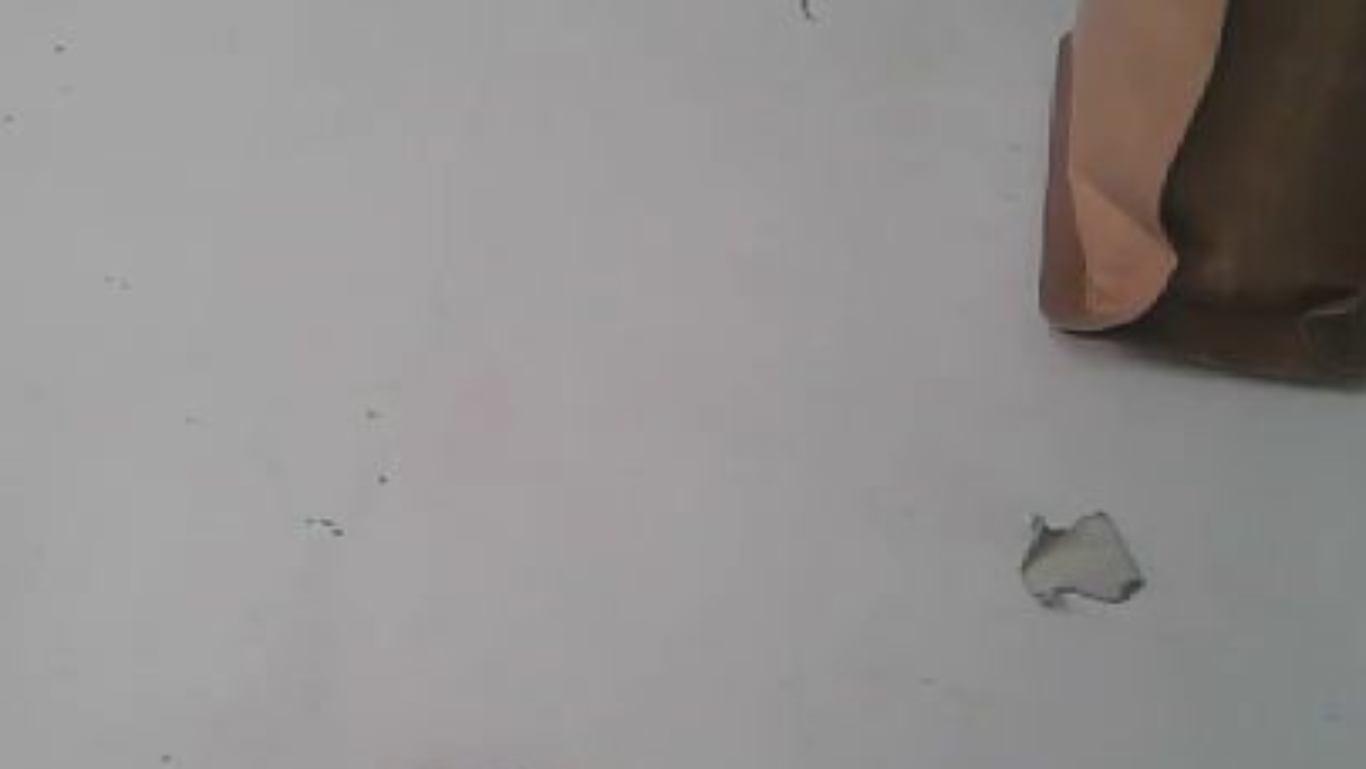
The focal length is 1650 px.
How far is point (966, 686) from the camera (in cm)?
27.7
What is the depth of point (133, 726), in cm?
28.3
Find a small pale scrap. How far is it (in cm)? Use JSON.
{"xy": [1080, 558], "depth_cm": 29.6}
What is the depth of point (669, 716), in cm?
27.6
